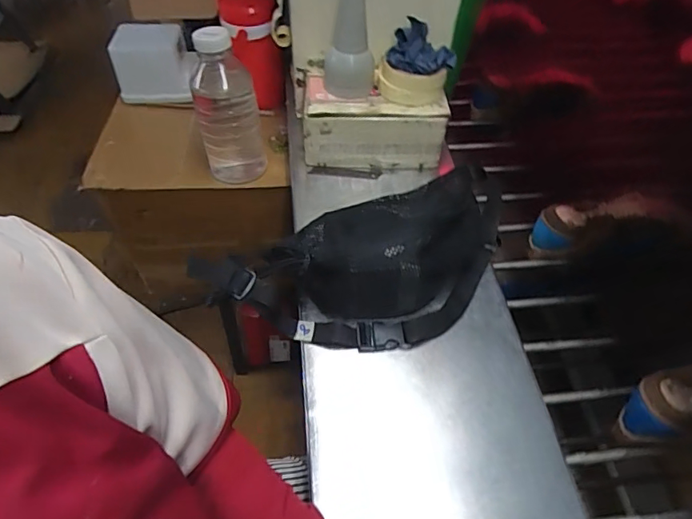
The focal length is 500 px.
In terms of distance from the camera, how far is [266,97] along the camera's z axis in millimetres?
912

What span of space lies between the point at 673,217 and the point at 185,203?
0.716 meters

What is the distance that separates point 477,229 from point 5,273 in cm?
50.2

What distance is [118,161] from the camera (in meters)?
0.926

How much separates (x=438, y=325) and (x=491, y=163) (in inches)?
14.90

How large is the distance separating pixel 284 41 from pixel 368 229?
0.376m

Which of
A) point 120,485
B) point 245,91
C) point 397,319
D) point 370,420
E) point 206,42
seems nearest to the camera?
point 120,485

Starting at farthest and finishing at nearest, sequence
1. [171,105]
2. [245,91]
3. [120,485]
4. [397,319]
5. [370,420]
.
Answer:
[171,105] > [245,91] > [397,319] > [370,420] > [120,485]

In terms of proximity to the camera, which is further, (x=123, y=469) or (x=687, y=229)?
(x=687, y=229)

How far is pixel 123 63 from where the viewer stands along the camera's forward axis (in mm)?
904

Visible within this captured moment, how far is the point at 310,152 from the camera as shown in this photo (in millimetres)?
702

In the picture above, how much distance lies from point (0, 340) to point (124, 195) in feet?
2.191

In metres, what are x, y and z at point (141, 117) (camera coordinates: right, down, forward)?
(-0.383, -0.266, 0.947)

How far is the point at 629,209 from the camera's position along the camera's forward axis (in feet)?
2.188

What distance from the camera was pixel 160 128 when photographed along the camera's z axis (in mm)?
935

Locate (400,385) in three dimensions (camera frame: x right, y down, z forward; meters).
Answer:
(0.055, 0.126, 0.498)

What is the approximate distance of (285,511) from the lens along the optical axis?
346 millimetres

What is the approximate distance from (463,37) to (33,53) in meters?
2.243

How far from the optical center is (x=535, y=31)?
1.002 metres

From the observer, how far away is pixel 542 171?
813 millimetres

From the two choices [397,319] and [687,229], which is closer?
[397,319]

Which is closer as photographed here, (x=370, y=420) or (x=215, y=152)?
(x=370, y=420)

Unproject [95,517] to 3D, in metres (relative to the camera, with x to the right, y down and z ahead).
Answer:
(-0.107, 0.110, 0.214)
